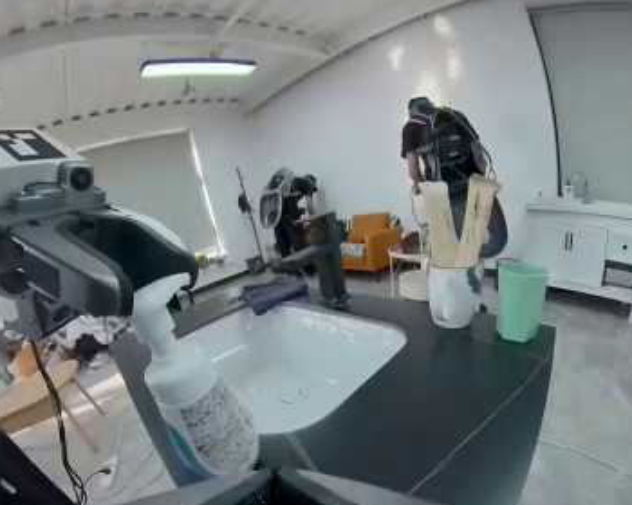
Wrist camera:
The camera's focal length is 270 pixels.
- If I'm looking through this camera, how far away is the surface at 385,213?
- 10.9 ft.
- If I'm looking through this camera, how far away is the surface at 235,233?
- 14.6 ft.
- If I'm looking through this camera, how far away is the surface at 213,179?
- 14.0 ft.
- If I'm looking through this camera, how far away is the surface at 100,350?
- 7.1 ft.
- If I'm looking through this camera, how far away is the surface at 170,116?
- 12.6 ft.
